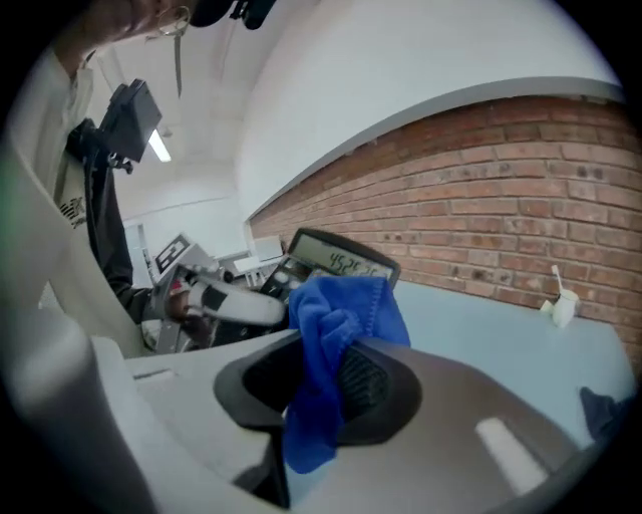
**Compared with pixel (265, 203), is pixel (269, 121) closer to the camera?**
yes

**distance from camera to pixel (311, 372)? Answer in millimetres.**
About 88 millimeters from the camera.

**Who is nearer to the camera, pixel (410, 158) or pixel (255, 269)?**
Closer: pixel (410, 158)

**Based on this photo, what's the distance between pixel (298, 195) and pixel (255, 269)? Answer in millimetres.**
Looks like 890 millimeters.

**Has pixel (260, 305) got more than 200 millimeters of space between it and the camera?**
no

**Depth reading at pixel (298, 195)? Answer in millimetres.**
1309 millimeters or so.

**need distance pixel (265, 203) to pixel (410, 158)
Answer in millimetres.**
About 1675 millimeters, straight-line.

**How much is the distance from pixel (269, 121) to pixel (311, 372)? Answer in millimetres.**
1789 millimeters or so.

